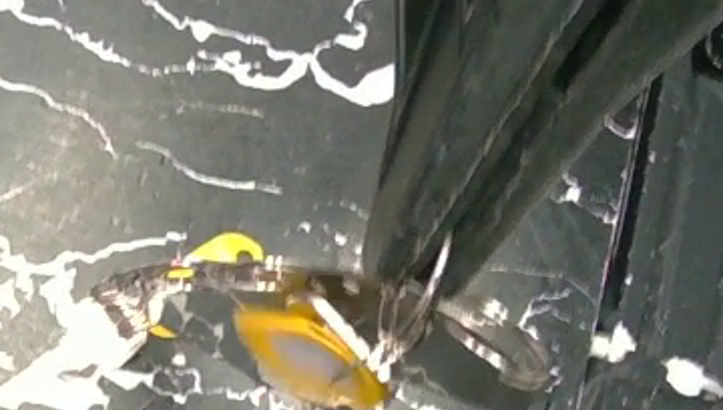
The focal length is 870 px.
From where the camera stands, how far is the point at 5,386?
26.7 centimetres

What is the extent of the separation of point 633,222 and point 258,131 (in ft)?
0.510

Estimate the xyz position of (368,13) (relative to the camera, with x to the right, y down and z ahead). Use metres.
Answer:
(0.001, -0.073, 0.352)

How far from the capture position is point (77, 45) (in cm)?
31.2

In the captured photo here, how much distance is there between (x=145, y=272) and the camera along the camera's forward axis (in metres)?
0.286

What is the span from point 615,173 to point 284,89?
13.7 cm

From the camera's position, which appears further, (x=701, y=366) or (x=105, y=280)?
(x=701, y=366)

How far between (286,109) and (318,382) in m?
0.196

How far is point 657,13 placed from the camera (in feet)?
0.338

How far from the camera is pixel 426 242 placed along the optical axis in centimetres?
12.5

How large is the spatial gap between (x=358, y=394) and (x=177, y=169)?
0.607ft

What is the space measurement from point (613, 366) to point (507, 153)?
244mm

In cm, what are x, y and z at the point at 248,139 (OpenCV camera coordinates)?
(-4.2, -2.3, 32.0)

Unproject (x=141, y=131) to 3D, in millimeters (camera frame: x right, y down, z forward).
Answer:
(-79, -26, 309)

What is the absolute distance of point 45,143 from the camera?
29.7 centimetres

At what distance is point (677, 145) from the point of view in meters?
0.378

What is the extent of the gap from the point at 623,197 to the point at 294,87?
5.48 inches

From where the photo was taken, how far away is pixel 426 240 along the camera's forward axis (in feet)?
0.409

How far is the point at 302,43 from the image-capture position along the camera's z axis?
0.339 meters
